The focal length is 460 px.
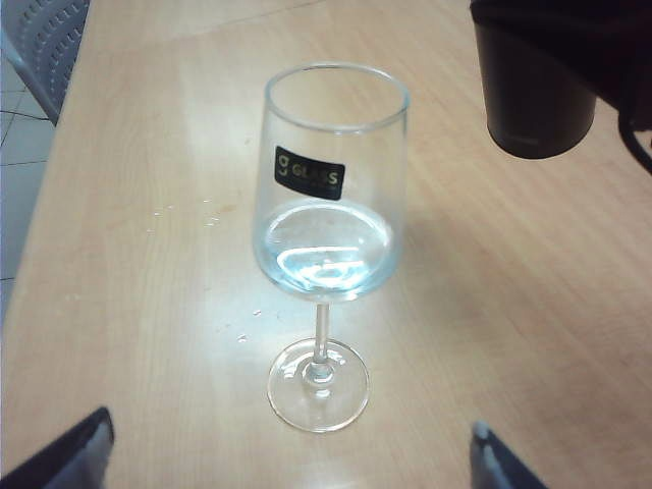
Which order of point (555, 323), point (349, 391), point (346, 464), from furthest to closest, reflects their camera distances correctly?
point (555, 323), point (349, 391), point (346, 464)

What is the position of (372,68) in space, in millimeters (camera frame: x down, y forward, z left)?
(-284, 744, -60)

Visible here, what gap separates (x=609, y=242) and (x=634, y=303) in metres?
0.078

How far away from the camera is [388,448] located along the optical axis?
11.88 inches

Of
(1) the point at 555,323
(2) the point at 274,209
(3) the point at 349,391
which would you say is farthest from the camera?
(1) the point at 555,323

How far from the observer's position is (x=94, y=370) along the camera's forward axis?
33.1 cm

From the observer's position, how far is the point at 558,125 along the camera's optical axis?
0.787ft

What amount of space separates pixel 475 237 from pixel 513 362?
14.1 centimetres

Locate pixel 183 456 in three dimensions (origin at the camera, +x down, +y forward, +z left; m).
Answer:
(0.132, 0.291, 0.094)

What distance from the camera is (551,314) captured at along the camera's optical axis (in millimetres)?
392

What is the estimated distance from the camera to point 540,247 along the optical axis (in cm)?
45.3

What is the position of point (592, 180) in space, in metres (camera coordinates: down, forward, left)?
(-0.076, 0.543, -0.301)

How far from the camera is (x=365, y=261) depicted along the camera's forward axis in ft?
0.679

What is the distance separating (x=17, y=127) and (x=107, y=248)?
193.8cm

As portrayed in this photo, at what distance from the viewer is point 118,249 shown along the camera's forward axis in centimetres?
42.1

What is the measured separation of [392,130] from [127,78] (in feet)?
2.037

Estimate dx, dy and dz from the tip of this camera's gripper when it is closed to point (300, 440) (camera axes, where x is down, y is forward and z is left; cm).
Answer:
(8.9, 20.8, 1.3)

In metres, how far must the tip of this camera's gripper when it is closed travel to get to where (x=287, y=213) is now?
0.111

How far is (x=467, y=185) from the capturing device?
0.523 meters

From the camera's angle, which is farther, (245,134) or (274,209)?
(245,134)

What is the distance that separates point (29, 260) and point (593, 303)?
0.492 metres

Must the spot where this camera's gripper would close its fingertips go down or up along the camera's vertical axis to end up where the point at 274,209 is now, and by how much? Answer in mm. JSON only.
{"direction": "up", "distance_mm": 53}

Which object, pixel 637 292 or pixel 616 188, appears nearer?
pixel 637 292

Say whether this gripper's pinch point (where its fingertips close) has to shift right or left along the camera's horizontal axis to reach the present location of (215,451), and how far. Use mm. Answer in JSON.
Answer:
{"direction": "left", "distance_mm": 66}

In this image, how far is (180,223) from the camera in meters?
0.450

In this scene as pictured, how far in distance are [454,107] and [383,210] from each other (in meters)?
0.518

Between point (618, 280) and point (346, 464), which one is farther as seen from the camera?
point (618, 280)
